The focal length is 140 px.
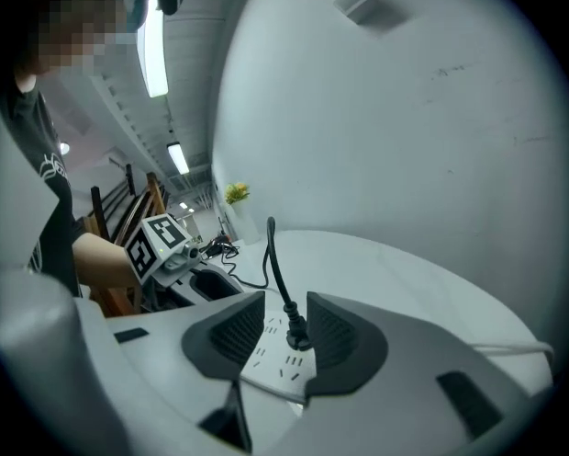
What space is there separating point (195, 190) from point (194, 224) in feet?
3.49

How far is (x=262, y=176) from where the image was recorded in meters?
0.88

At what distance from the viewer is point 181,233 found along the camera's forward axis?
0.648 feet

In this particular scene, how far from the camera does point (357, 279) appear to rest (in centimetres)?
21.7

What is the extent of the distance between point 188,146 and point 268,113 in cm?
285.0

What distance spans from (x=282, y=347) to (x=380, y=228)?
37.2 cm

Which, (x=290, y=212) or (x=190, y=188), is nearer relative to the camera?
(x=290, y=212)

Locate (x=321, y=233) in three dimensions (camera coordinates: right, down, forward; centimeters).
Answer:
(14.0, 1.9, 51.2)

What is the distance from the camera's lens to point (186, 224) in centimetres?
353.7

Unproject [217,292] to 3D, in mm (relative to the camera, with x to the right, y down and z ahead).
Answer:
(-120, 116, 221)

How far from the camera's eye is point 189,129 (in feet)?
6.03

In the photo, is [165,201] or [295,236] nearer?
[295,236]

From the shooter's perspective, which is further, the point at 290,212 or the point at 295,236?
the point at 290,212

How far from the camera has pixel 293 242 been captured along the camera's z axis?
534 millimetres

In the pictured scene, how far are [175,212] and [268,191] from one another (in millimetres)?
4225

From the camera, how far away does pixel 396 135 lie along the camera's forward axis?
22.3 cm

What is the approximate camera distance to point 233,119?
93.6 centimetres
